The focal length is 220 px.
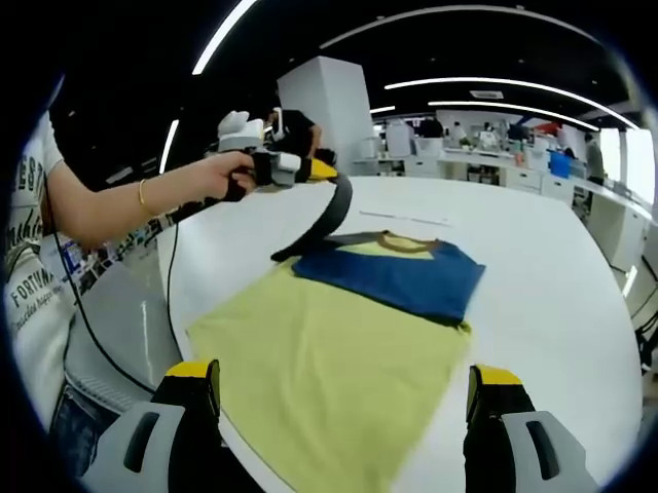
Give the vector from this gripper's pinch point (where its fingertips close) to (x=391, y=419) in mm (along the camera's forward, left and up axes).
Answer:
(23, -34, -82)

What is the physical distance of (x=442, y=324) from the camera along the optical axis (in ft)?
0.759

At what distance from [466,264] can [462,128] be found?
19.208 feet

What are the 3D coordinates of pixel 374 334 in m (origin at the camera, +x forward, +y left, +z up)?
(0.242, -0.041, -0.083)

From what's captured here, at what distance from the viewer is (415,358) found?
0.658 ft

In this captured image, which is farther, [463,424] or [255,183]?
[255,183]

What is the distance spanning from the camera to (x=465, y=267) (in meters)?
0.313

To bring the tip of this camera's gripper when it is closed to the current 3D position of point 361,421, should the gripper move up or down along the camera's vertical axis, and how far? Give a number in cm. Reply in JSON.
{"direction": "down", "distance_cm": 8.5}

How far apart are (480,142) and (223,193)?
553.4 centimetres

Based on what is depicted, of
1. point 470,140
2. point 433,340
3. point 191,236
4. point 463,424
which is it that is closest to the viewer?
point 463,424

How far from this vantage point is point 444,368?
0.596 ft

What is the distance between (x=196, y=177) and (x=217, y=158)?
0.122 feet

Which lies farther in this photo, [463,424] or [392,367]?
[392,367]

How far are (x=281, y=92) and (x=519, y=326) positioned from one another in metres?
4.075

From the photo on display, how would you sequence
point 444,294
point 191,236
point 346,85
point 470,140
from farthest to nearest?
point 470,140
point 346,85
point 191,236
point 444,294

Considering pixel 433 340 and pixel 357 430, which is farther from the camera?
pixel 433 340

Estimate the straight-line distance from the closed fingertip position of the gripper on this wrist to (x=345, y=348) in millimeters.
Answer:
112

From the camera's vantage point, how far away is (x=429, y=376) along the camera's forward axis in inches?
7.05

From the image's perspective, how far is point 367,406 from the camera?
168 millimetres

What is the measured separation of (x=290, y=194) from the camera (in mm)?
1105

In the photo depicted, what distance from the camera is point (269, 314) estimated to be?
0.996 feet

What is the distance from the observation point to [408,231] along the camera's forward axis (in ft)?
1.578

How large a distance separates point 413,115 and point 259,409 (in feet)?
19.801

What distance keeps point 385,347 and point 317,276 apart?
0.582 ft

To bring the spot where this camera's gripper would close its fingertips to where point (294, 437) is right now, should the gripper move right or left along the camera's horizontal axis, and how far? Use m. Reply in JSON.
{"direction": "left", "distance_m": 0.052}

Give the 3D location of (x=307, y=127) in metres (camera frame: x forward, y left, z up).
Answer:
(1.580, 0.269, 1.146)

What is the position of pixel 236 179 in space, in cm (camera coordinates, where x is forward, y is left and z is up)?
(25.5, 13.8, 11.3)
